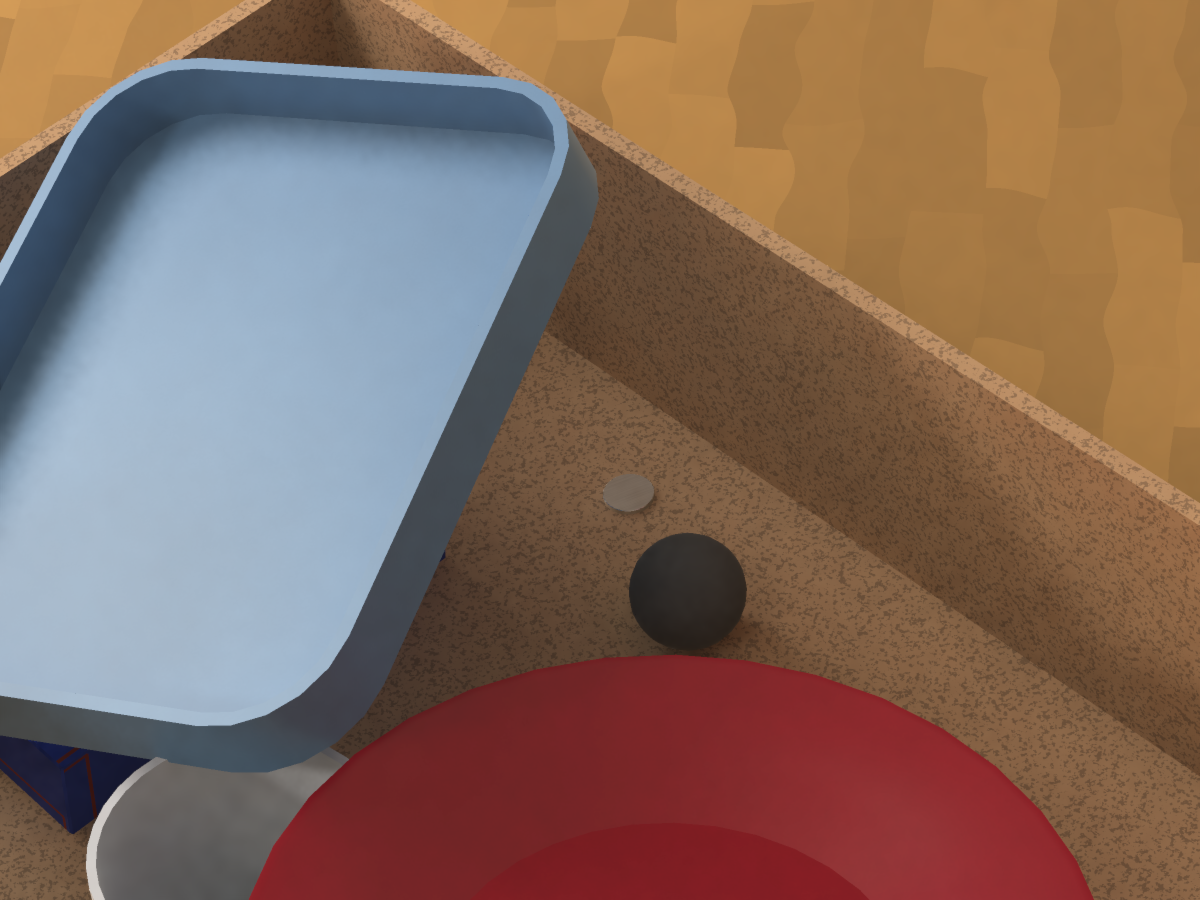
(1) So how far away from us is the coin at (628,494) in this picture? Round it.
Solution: Roughly 155 cm from the viewpoint.
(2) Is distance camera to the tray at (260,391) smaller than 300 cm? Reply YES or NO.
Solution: YES
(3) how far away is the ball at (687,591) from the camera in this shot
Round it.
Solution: Maybe 147 cm.
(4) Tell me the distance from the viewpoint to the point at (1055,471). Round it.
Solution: 141 cm or so.
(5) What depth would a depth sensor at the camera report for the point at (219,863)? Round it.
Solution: I'd say 139 cm.
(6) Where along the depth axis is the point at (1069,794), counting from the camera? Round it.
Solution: That's 144 cm.
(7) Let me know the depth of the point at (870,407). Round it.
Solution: Somewhere near 147 cm.
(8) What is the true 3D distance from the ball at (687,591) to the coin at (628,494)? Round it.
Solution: It comes to 9 cm.
